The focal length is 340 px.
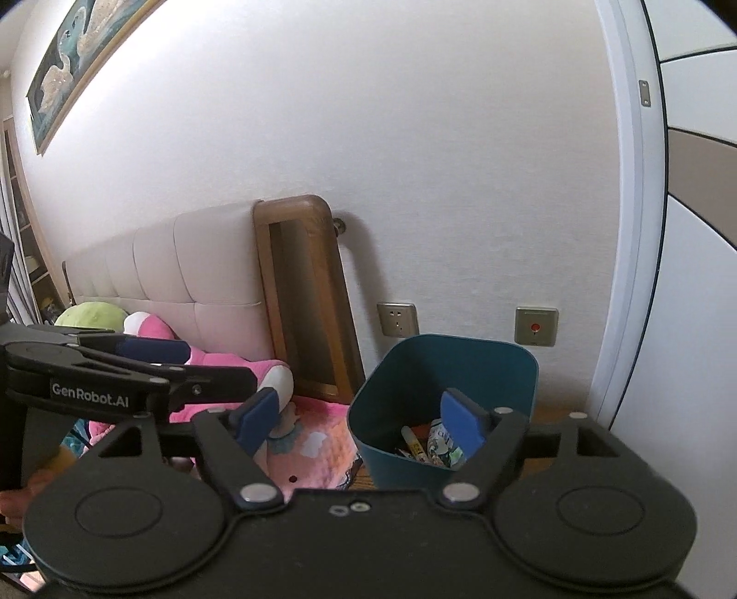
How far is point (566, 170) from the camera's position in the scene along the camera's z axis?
0.419 m

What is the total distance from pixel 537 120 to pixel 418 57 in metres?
0.212

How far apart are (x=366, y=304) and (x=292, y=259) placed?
0.602 ft

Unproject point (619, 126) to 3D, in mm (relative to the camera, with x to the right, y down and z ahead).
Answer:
(382, -281, 331)

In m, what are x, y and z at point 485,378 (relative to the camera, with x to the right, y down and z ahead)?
(0.189, 0.096, 0.489)

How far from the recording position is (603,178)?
0.393 meters

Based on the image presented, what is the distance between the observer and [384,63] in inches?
17.47

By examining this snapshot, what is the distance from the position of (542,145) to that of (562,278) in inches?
8.98

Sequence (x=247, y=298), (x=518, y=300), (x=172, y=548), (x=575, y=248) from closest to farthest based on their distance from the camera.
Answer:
(x=172, y=548) → (x=575, y=248) → (x=518, y=300) → (x=247, y=298)

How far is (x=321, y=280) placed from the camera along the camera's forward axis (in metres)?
0.619

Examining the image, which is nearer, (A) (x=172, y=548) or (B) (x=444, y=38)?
(A) (x=172, y=548)

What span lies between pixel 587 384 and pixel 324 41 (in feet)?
2.761

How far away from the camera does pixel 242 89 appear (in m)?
0.558

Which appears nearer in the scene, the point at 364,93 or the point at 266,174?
the point at 364,93

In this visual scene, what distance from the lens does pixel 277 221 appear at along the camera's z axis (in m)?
0.605

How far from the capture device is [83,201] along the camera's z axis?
41.07 inches

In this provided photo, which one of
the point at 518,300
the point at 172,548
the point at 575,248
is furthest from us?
the point at 518,300

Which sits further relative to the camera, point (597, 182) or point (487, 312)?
point (487, 312)

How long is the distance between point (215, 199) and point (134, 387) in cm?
74.3

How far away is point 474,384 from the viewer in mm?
502

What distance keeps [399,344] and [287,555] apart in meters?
0.463

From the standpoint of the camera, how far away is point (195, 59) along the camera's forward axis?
0.547m

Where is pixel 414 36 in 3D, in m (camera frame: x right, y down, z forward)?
(0.084, -0.443, 0.399)
